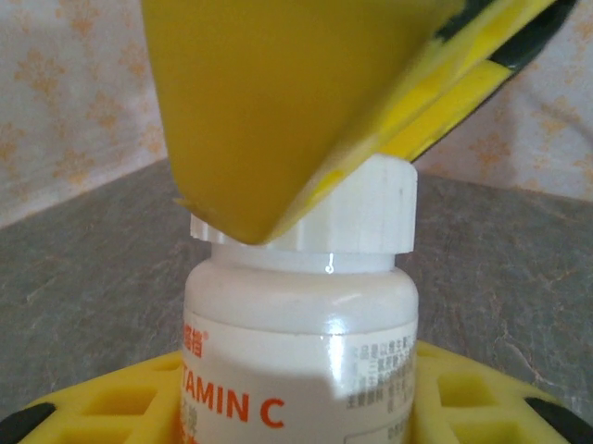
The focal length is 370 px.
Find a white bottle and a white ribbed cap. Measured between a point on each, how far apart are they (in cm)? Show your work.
White bottle: at (301, 323), depth ≈ 5.3 cm
White ribbed cap: at (367, 216), depth ≈ 5.7 cm
Difference in the image plane ≈ 1.9 cm
Depth difference = 5.7 - 5.3 = 0.4 cm
Total distance = sqrt(difference in the image plane^2 + depth difference^2) = sqrt(1.9^2 + 0.4^2) = 1.9 cm
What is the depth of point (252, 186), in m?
0.051
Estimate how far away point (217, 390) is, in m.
0.055
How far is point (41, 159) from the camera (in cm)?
46.4
